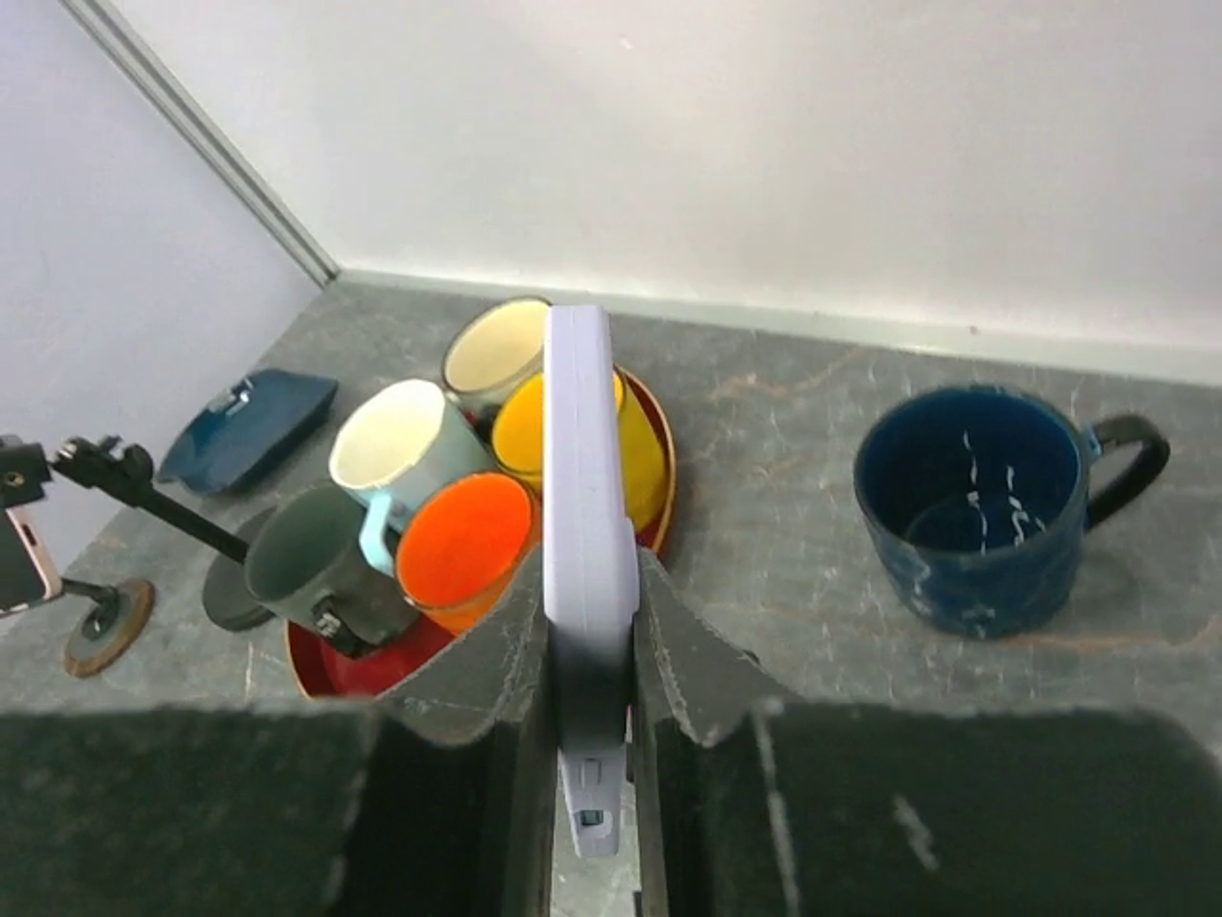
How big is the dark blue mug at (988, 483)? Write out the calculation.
True span ≈ 11.1 cm
Endpoints: (936, 626), (1021, 393)
Span in the image = √((1021 − 936)² + (626 − 393)²) = 248 px
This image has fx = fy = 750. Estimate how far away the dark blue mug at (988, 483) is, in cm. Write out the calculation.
Distance from the camera = focal length × true span / span in the image = 750 × 11.1 / 248 = 33.6 cm
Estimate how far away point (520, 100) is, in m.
0.533
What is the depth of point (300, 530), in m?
0.498
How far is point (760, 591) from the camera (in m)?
0.409
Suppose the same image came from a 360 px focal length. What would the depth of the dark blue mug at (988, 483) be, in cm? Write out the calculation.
Distance from the camera = focal length × true span / span in the image = 360 × 11.1 / 248 = 16.1 cm
